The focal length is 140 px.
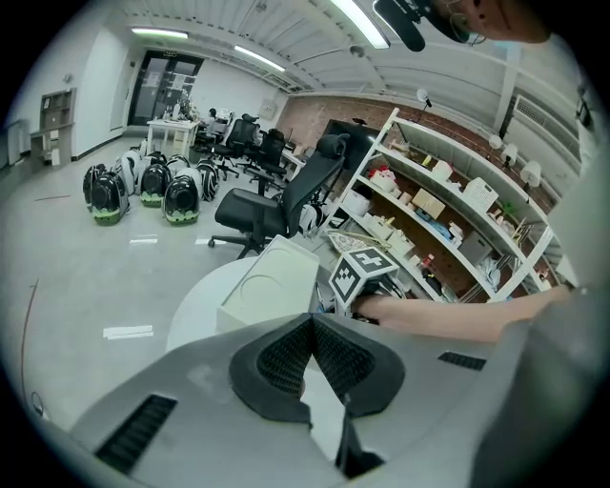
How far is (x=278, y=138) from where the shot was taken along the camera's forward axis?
2454 mm

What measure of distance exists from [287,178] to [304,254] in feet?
10.864

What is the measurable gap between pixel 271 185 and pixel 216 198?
1366 millimetres

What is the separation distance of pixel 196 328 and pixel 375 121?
308.2 cm

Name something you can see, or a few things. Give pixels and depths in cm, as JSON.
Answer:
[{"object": "black office chair", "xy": [262, 205], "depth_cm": 66.8}]

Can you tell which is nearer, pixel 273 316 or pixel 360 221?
pixel 273 316

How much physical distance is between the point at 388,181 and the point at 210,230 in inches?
71.27

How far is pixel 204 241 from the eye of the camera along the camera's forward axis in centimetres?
107.7

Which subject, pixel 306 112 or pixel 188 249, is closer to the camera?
pixel 188 249

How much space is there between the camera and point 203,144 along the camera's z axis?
101.64 inches

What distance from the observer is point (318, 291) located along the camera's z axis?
387mm

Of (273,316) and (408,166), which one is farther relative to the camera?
(408,166)

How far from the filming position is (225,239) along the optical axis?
106.9 cm

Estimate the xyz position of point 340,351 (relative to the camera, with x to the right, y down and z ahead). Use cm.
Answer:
(2.0, 6.3, 7.1)

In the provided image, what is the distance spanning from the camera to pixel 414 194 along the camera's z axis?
62.17 inches

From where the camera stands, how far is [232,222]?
761 mm

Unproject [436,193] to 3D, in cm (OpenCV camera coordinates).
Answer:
(156.6, -60.4, 135.6)

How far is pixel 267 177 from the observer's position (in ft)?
3.537
